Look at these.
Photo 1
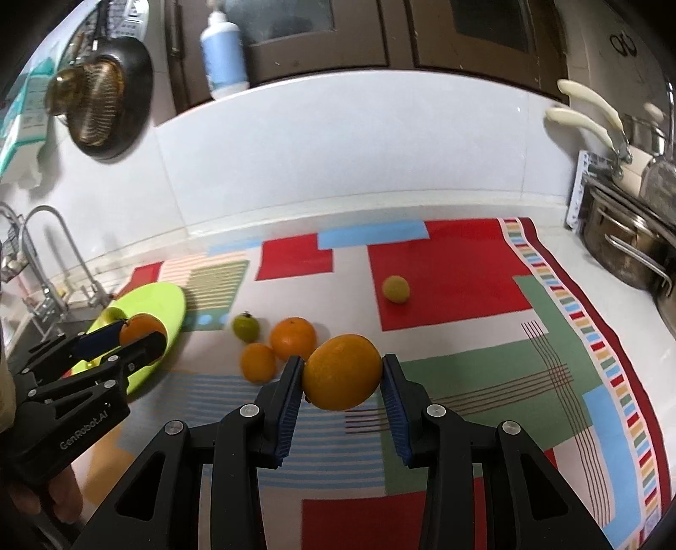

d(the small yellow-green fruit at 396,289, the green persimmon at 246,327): 6 inches
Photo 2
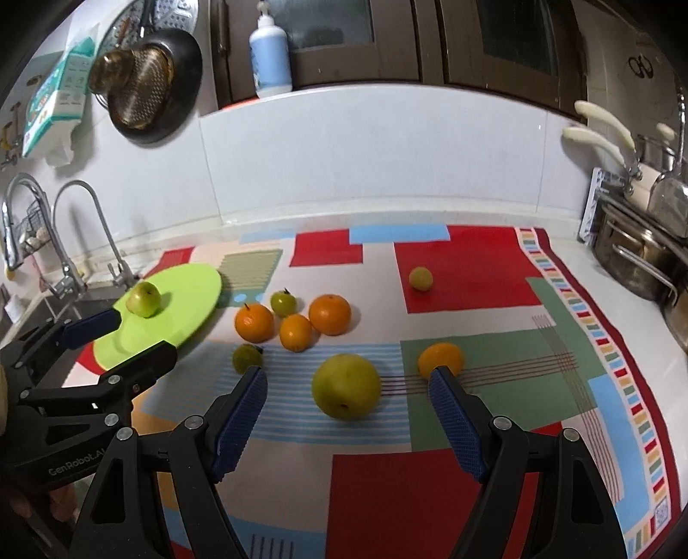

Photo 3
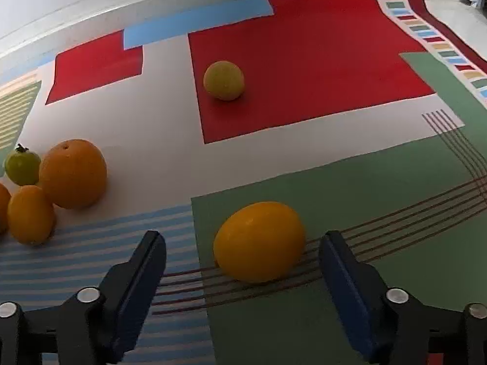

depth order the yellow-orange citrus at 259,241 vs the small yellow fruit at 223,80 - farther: the small yellow fruit
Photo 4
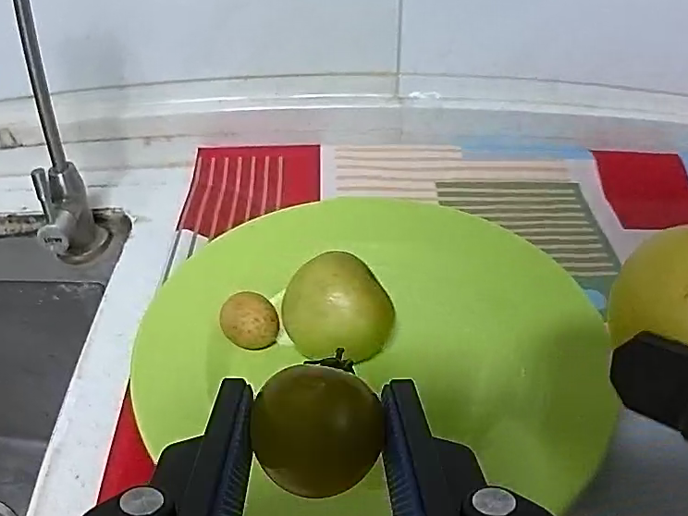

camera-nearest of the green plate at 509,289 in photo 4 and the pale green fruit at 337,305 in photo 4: the pale green fruit
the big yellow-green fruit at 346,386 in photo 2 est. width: 2 inches
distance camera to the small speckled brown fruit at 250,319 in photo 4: 10 inches
